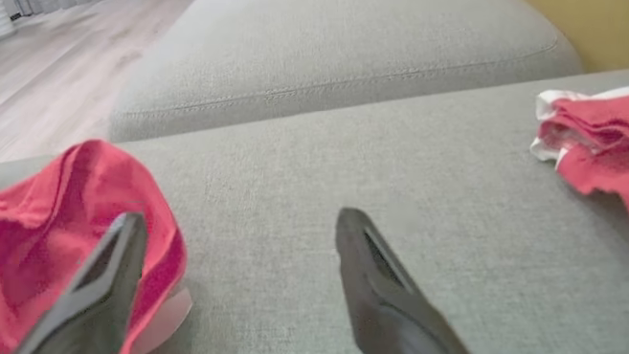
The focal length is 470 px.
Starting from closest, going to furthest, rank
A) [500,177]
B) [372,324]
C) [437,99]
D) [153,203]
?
1. [372,324]
2. [153,203]
3. [500,177]
4. [437,99]

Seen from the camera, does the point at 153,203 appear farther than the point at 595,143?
No

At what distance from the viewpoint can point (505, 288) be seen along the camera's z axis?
196mm

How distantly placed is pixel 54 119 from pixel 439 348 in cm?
168.9

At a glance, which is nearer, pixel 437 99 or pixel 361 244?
pixel 361 244

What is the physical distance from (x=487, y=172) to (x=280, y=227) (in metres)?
0.112

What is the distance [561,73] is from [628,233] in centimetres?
36.7

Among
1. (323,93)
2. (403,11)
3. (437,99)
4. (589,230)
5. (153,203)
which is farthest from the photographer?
(403,11)

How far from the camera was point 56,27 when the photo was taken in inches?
111.35

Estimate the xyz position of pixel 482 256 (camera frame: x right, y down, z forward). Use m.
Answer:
(0.069, 0.034, 0.211)

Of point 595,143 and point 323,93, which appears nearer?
point 595,143

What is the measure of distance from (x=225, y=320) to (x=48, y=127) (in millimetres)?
1509

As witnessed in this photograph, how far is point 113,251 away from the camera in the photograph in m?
0.090

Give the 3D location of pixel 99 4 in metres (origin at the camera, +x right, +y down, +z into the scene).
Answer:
(-1.544, -1.252, 3.226)

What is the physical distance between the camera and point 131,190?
200 millimetres

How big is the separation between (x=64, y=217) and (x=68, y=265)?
0.081 feet

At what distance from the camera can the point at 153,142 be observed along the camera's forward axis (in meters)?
0.360

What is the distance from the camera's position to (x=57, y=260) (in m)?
0.194

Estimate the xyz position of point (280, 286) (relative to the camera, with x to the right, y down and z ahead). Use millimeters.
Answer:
(-15, 48, 205)

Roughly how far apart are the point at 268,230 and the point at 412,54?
35.9 centimetres

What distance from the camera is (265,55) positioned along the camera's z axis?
22.34 inches

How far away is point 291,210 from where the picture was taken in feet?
0.825

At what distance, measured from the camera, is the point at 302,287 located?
0.667 ft
